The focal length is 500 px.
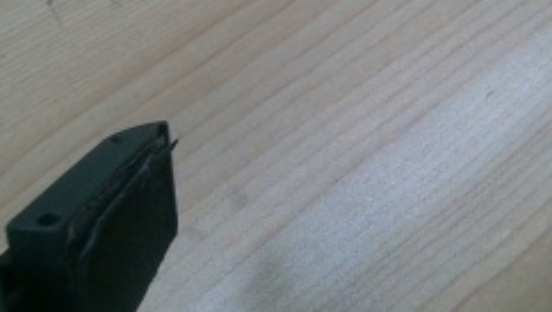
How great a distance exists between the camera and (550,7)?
16.0 centimetres

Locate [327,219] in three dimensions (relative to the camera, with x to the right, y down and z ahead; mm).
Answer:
(16, 19, 149)

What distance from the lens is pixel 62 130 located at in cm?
17.5

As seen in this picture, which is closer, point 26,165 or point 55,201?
point 55,201

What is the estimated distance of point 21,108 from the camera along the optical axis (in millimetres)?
182

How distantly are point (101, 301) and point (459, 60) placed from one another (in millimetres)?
132

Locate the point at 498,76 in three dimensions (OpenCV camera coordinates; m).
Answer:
(0.073, -0.026, 0.155)

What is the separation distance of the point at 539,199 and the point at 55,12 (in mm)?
184

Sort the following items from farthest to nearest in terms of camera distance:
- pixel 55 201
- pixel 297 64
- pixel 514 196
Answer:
pixel 297 64 → pixel 514 196 → pixel 55 201

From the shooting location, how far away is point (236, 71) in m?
0.172

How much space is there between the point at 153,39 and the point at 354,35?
2.88 inches

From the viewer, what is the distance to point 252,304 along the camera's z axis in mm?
145

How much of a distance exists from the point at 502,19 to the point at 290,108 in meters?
0.080

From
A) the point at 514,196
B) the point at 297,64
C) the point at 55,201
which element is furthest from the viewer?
the point at 297,64

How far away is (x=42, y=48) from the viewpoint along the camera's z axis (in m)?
0.189

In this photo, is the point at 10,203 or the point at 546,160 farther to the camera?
the point at 10,203

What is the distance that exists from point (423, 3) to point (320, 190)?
0.253 feet

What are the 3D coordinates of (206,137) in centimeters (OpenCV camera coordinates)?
(-2.2, -0.6, 16.5)

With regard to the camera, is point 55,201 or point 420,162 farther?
point 420,162

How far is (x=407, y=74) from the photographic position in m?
0.161

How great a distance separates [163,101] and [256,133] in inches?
1.41

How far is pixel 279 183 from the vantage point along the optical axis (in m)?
0.156

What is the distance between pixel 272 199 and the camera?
154mm
